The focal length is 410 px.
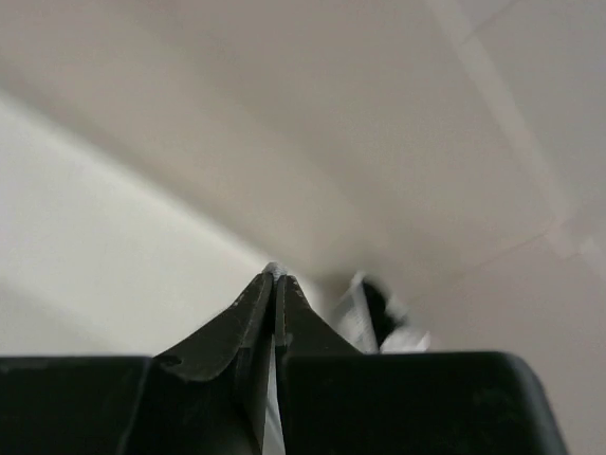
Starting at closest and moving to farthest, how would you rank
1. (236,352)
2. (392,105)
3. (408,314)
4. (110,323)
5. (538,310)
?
(236,352) < (110,323) < (392,105) < (538,310) < (408,314)

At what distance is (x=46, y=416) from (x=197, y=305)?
26.35 inches

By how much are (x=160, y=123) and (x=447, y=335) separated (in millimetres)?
806

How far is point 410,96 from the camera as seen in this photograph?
67.3 centimetres

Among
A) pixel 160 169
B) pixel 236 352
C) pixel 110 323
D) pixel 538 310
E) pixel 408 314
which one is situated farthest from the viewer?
pixel 408 314

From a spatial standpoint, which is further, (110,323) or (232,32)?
(232,32)

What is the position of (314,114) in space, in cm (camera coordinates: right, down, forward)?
(1.9, -18.5, 68.5)

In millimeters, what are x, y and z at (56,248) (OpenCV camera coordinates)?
(-324, 27, 525)

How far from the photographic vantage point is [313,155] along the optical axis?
74.5 cm

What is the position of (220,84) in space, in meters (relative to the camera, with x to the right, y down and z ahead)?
(-0.127, -0.221, 0.635)

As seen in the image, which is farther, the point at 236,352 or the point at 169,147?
the point at 169,147

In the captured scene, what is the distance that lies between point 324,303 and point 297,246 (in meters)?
0.188

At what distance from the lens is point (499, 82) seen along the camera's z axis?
2.189 ft

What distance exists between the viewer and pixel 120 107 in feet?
2.135

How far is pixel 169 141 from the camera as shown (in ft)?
2.302

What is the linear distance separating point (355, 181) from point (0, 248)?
1.884ft

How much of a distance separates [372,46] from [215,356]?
0.619 m

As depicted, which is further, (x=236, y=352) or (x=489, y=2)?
(x=489, y=2)

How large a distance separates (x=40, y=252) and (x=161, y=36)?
0.336 m

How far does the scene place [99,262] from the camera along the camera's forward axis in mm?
567

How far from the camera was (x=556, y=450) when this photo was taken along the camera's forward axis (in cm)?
3.1

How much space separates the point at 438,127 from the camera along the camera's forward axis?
720 mm

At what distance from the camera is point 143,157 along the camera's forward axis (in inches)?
28.42
